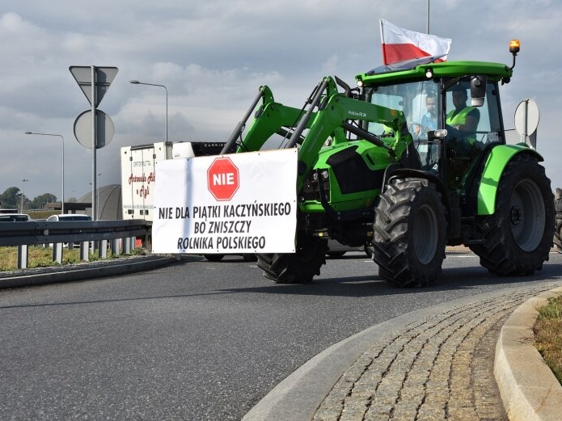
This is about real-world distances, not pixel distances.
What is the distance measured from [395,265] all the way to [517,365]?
6.10 meters

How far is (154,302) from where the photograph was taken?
31.6ft

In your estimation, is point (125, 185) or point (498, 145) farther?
point (125, 185)

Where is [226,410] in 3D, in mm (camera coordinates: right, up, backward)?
(-298, -1104, -4700)

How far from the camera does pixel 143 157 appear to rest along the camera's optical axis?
25.6 metres

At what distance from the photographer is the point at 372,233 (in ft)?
36.7

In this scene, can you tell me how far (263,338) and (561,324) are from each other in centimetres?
235

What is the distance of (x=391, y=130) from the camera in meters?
11.8

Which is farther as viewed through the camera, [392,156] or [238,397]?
[392,156]

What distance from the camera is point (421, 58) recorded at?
12555 millimetres

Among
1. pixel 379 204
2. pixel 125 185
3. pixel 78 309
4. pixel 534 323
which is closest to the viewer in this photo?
pixel 534 323

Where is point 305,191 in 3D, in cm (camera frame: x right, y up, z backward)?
(31, 25, -1094)

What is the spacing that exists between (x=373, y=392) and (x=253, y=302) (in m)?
4.95

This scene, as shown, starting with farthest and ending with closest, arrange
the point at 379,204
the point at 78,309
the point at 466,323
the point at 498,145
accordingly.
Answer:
the point at 498,145
the point at 379,204
the point at 78,309
the point at 466,323

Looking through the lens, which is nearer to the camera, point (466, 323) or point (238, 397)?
point (238, 397)

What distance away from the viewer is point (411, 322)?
7546 millimetres

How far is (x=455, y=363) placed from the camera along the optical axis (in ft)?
17.6

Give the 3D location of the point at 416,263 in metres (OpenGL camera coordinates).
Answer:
(1.69, -0.66, -10.59)

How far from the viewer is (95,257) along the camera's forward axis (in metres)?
17.9

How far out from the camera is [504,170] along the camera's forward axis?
484 inches

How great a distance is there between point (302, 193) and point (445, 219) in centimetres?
210

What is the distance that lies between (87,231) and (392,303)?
847 centimetres

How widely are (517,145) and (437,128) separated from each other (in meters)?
1.71
